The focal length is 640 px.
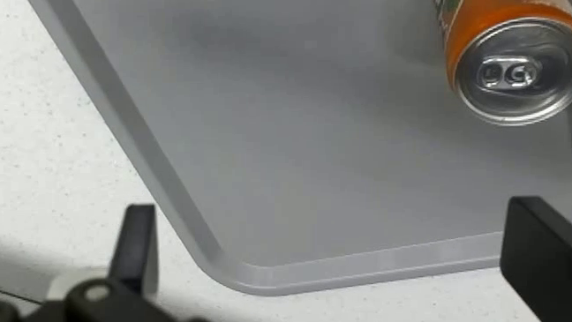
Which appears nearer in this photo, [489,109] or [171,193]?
[489,109]

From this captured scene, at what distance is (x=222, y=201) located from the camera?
1.640 feet

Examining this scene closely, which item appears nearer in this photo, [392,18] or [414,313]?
[392,18]

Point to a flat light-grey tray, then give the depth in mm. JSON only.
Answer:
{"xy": [310, 134], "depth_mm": 450}

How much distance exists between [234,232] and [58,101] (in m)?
0.172

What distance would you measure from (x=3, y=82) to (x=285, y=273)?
272mm

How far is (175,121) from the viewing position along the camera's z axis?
45.5 cm

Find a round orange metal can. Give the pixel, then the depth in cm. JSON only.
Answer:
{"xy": [508, 28], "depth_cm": 27.8}

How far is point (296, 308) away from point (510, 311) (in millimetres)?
174

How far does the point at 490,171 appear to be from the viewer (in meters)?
0.457

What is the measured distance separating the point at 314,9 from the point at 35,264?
1.202 ft

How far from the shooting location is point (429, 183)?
1.539 feet

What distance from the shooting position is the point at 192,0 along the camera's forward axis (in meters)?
0.393

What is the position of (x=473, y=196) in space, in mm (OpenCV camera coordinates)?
(130, 25, 472)

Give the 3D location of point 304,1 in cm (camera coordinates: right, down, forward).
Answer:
(1.1, -9.6, 38.8)

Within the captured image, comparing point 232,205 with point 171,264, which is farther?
point 171,264

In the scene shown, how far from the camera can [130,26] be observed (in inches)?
16.10

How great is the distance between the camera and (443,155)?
17.78 inches

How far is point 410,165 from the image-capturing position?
459 mm
